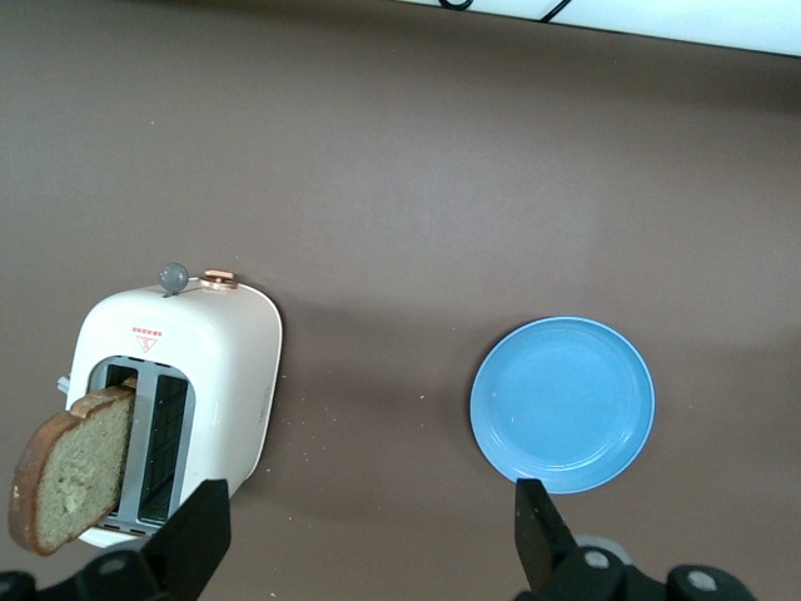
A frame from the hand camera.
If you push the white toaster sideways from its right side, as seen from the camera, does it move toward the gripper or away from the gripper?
away from the gripper
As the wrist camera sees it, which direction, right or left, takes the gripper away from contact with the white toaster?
right
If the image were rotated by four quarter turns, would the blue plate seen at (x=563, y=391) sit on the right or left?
right
